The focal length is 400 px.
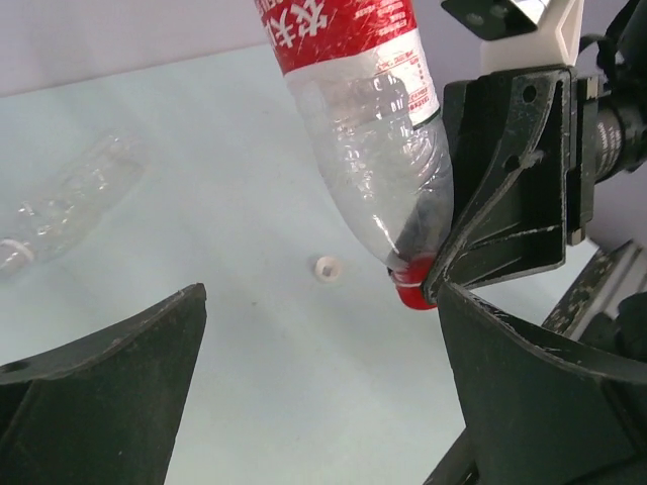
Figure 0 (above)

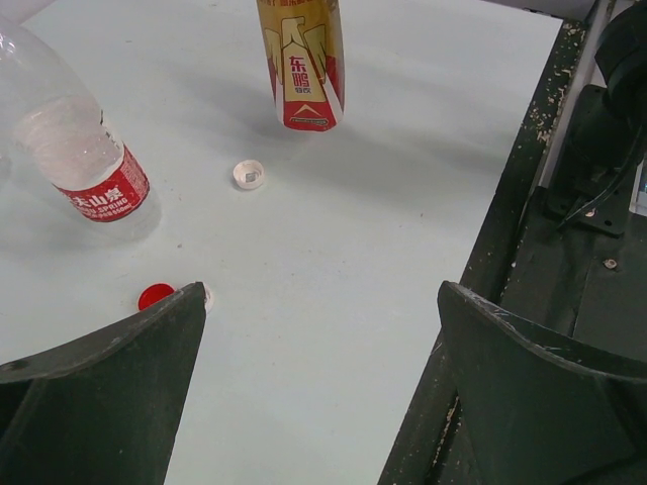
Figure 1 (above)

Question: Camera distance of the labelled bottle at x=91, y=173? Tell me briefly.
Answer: 11.7 inches, roughly.

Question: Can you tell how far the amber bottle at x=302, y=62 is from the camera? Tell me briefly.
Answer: Looks like 13.1 inches.

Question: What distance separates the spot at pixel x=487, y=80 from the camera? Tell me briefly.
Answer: 18.9 inches or so.

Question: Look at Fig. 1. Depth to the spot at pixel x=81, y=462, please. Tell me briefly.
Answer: About 2.9 inches from the camera.

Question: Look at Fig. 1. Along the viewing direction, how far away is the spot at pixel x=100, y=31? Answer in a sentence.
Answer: The depth is 22.1 inches.

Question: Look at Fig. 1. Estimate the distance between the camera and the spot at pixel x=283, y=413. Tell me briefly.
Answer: Roughly 11.8 inches from the viewpoint.

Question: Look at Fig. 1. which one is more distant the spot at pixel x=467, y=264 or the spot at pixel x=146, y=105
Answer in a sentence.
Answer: The spot at pixel x=146, y=105 is deeper.

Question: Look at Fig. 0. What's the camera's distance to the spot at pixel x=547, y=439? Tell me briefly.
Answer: Close to 3.0 inches.

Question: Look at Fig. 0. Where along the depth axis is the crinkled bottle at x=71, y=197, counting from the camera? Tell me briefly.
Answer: 18.5 inches or so.

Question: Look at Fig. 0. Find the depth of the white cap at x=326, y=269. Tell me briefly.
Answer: Around 19.4 inches.

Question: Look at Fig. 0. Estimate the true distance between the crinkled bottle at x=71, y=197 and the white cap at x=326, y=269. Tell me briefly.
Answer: Around 12.5 inches.

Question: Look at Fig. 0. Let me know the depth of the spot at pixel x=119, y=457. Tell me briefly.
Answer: Estimated at 3.5 inches.

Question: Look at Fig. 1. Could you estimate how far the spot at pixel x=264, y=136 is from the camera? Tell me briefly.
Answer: Roughly 17.5 inches from the viewpoint.

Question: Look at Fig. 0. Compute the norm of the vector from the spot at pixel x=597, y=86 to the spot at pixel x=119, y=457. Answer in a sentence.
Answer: It comes to 9.4 inches.

